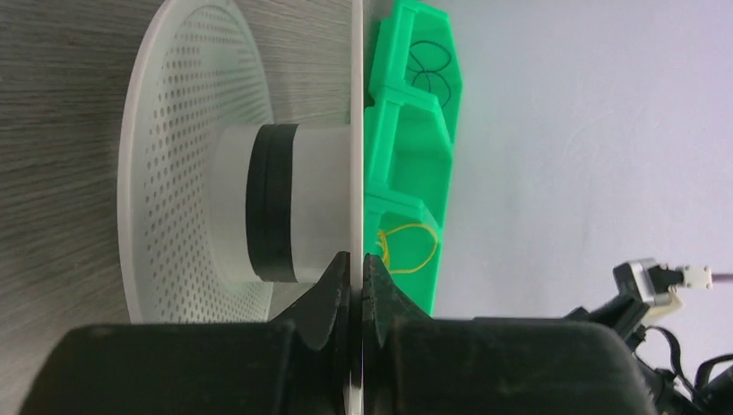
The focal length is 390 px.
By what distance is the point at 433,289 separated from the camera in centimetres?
50.4

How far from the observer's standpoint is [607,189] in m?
0.55

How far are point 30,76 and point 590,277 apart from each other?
2.187 feet

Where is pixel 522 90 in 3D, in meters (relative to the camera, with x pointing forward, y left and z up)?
(0.558, -0.224, 0.167)

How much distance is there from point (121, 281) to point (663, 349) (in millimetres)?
705

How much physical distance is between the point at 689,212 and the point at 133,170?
0.65m

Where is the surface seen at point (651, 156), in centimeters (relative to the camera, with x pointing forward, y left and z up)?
(52.2, -38.4, 6.9)

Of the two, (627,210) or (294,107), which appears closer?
(294,107)

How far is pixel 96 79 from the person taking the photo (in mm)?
167

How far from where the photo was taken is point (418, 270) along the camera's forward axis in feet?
1.68

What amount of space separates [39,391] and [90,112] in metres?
0.17

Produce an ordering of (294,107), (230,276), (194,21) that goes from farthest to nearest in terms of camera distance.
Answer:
(294,107) > (230,276) > (194,21)

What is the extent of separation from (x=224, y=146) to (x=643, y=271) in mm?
351

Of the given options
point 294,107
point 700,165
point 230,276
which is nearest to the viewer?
point 230,276

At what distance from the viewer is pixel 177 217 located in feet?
0.50

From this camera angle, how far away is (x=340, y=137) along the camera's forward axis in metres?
0.18

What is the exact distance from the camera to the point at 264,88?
24.5 centimetres

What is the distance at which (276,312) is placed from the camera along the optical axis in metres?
0.31

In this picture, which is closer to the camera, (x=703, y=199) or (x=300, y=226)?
(x=300, y=226)

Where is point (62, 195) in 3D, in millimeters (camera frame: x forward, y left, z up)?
(157, 126, 5)

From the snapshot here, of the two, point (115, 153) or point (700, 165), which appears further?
point (700, 165)

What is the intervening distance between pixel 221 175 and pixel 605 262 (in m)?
0.59

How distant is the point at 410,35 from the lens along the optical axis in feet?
1.45
